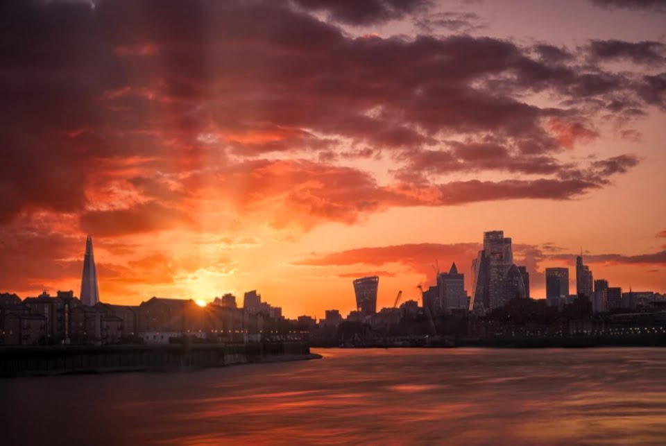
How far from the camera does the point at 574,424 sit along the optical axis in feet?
209

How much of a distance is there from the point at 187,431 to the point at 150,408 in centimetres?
1657

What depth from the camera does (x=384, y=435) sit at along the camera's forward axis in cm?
5731

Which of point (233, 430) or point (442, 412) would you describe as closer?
point (233, 430)

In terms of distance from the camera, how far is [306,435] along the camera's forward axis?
57688 millimetres

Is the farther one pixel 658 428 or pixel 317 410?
pixel 317 410

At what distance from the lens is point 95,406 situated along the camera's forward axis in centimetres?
7831

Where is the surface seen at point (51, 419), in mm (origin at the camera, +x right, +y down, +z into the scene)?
(-23327, 16337, 67875)

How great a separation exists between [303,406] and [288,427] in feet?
56.7

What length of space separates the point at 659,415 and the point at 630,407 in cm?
745

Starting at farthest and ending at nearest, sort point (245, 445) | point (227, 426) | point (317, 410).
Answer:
point (317, 410), point (227, 426), point (245, 445)

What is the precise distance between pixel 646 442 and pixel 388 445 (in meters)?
17.0

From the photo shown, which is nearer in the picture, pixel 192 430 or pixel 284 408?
pixel 192 430

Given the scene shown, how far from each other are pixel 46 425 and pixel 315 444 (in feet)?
80.1

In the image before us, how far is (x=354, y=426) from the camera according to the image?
205ft

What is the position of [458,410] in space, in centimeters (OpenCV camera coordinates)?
(1124, 1678, 7306)

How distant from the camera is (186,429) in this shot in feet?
203

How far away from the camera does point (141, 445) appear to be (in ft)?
178

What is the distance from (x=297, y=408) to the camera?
77250mm

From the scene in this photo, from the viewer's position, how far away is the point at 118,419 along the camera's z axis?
225ft

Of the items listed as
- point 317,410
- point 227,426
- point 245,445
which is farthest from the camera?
point 317,410

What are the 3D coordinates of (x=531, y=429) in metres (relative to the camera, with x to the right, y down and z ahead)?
(14.50, 15.14, 59.94)

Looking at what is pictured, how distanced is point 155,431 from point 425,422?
68.7 ft
